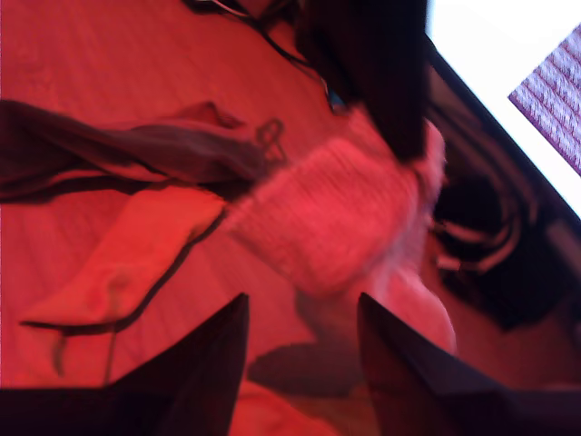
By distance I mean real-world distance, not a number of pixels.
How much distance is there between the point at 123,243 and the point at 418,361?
0.289 m

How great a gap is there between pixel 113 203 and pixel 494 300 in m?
0.400

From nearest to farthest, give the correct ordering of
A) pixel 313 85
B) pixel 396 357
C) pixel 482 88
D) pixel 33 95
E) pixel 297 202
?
1. pixel 396 357
2. pixel 297 202
3. pixel 33 95
4. pixel 482 88
5. pixel 313 85

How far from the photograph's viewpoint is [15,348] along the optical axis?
0.898 ft

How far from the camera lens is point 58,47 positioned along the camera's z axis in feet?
1.440

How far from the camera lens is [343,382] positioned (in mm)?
344

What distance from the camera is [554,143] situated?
0.400 meters

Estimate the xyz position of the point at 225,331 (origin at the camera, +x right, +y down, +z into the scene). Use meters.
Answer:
(-0.018, 0.027, 0.102)

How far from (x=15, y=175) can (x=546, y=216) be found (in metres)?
0.555

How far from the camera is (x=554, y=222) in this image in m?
0.504

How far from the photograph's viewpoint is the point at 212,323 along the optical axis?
0.107 meters

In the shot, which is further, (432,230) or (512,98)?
(432,230)

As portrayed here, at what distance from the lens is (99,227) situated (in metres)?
0.343

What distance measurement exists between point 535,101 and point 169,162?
356 millimetres

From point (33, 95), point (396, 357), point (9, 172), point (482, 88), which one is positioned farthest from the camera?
point (482, 88)

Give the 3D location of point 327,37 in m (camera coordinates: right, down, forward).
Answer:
(0.012, -0.073, 0.164)

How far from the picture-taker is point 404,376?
9.0cm

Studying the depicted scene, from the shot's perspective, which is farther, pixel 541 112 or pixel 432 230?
pixel 432 230

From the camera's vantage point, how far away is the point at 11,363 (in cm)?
26.8

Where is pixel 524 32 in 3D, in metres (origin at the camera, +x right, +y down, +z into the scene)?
(0.223, -0.184, 0.403)

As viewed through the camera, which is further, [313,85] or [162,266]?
[313,85]

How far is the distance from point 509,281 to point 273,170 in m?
0.297

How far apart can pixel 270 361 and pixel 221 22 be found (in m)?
0.464
